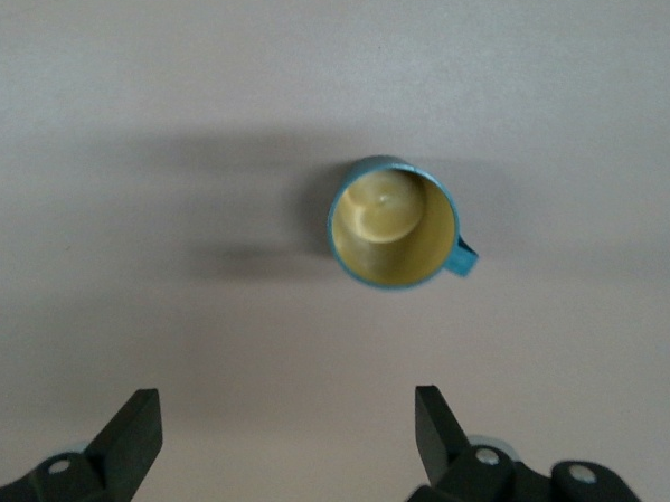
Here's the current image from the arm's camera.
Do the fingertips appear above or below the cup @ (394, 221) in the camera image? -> In the camera image, the fingertips are below the cup @ (394, 221).
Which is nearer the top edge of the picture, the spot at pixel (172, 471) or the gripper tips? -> The gripper tips are nearer the top of the picture than the spot at pixel (172, 471).
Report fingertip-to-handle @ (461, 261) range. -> 7.2 in.
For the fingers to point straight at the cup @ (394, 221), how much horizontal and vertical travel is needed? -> About 3.0 in to the right and 1.9 in up.
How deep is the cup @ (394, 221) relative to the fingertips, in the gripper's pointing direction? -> Estimated 8.0 in.
